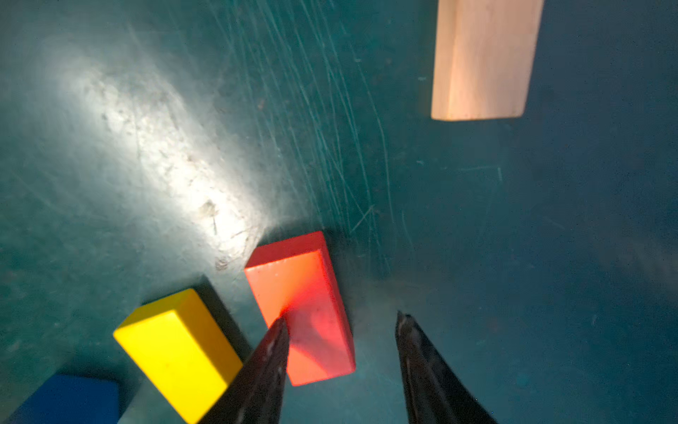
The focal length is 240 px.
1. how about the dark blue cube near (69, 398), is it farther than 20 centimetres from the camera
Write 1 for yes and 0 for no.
0
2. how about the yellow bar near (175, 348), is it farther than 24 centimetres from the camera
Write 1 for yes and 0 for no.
0
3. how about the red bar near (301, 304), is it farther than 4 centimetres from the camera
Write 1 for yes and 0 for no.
1
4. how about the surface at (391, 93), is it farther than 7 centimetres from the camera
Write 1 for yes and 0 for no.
1
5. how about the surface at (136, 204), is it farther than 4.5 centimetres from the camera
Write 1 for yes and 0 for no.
1
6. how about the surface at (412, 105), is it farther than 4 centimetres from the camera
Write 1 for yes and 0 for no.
1
